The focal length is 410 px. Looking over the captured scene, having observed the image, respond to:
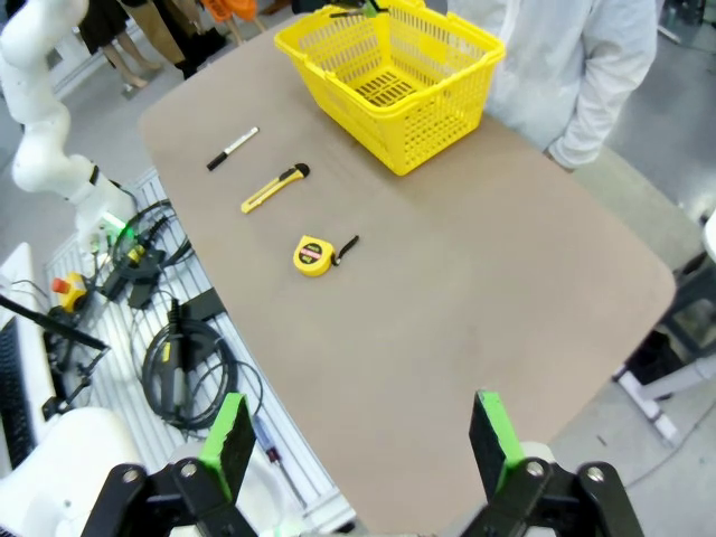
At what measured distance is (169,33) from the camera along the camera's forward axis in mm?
2095

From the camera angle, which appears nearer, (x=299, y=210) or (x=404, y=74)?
(x=299, y=210)

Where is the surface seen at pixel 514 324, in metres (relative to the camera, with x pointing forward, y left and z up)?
(0.539, -0.219, -0.067)

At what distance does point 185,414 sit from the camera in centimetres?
71.6

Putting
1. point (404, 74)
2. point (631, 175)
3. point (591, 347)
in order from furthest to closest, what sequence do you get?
1. point (631, 175)
2. point (404, 74)
3. point (591, 347)

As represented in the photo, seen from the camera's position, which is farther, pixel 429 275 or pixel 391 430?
pixel 429 275

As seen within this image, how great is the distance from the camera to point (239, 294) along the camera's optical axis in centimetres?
64.6

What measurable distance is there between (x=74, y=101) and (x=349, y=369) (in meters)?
4.303

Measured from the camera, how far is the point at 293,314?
2.005ft

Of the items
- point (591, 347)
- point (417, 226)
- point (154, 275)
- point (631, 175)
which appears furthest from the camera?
point (631, 175)

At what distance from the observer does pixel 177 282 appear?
86.6 cm

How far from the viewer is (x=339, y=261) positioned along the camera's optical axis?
0.632 m

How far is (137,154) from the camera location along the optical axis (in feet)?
7.760

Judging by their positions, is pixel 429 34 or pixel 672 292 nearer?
pixel 672 292

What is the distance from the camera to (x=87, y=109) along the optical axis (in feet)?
9.656

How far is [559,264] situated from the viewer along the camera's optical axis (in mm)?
560

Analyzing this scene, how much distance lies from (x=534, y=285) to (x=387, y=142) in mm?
304

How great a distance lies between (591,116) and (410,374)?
666 mm

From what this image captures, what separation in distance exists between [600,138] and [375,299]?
65.1cm

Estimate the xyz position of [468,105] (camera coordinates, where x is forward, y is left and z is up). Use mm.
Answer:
(598, -177, 275)

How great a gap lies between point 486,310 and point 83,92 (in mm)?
4421

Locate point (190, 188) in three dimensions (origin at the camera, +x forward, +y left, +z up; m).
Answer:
(0.781, 0.347, 0.184)

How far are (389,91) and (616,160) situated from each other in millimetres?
1498
